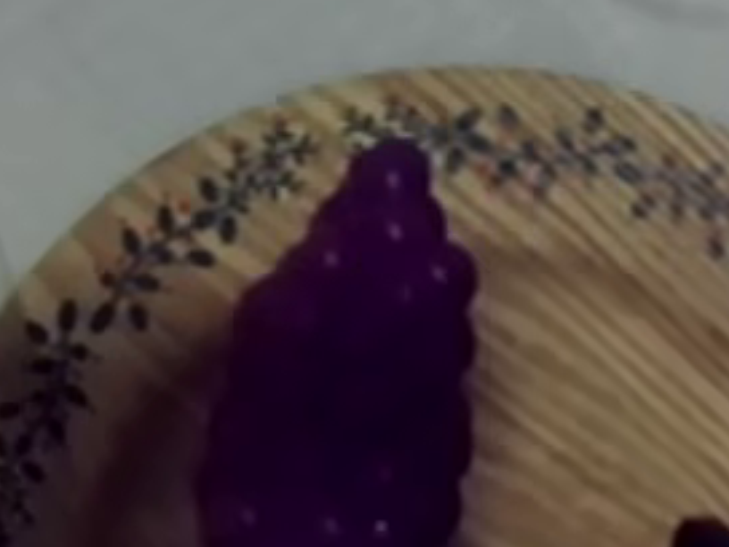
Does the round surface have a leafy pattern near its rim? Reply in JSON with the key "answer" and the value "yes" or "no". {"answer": "yes"}
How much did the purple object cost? Can't tell from the photo.
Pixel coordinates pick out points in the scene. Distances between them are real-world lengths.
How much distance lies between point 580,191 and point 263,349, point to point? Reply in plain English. About 0.101 metres, straight-line.
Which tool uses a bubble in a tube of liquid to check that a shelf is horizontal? A spirit level
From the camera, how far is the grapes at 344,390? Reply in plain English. Roughly 0.290 metres from the viewpoint.
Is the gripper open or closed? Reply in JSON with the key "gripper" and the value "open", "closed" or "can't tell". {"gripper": "can't tell"}
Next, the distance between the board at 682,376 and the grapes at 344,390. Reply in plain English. Approximately 0.096 metres.
